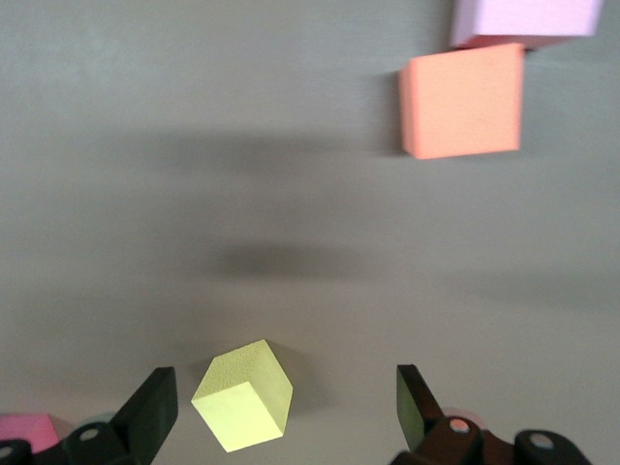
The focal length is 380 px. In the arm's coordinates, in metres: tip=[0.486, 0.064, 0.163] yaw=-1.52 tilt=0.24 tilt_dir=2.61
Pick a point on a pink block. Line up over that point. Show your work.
Pink block: pixel (533, 23)
Where the gripper would land: (323, 242)
Gap right in the image ≈ 0.123 m
Gap up in the image ≈ 0.153 m
Image right, in the arm's axes = (cos(yaw), sin(yaw)) = (cos(-1.52), sin(-1.52)) = (0.051, -0.999)
Image up, in the arm's axes = (-sin(yaw), cos(yaw)) = (0.999, 0.051)
Move = gap right × image right + gap up × image up = 0.123 × (0.051, -0.999) + 0.153 × (0.999, 0.051) = (0.159, -0.115) m
New position = tip + move = (0.486, 0.064) + (0.159, -0.115) = (0.645, -0.051) m
Length of the move = √(0.159² + (-0.115)²) = 0.196 m
Lined up to begin with (within 0.02 m)? 0.196 ≥ 0.02, so no
